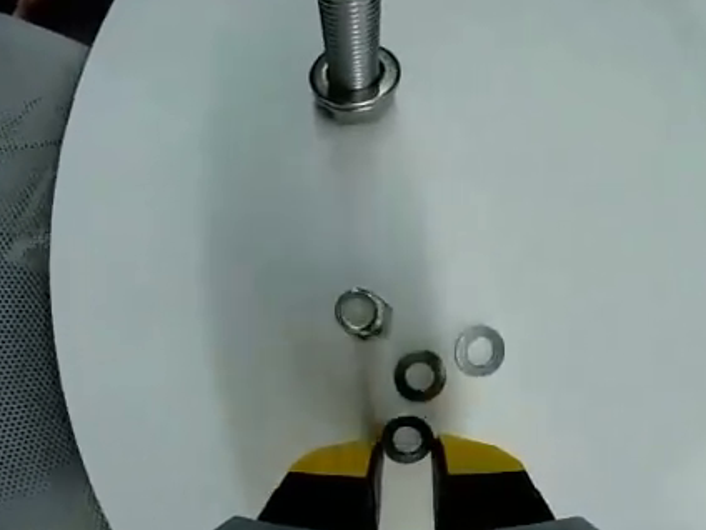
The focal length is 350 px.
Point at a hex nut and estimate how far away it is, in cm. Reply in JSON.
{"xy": [360, 312], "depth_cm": 13.3}
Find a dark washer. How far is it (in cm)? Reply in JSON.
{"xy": [410, 439], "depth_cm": 12.5}
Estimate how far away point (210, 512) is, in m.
0.120
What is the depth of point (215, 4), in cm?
15.0
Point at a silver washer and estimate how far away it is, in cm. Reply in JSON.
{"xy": [478, 352], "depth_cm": 13.3}
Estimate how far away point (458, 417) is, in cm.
13.0
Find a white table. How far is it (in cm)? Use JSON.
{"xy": [623, 184], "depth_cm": 14.5}
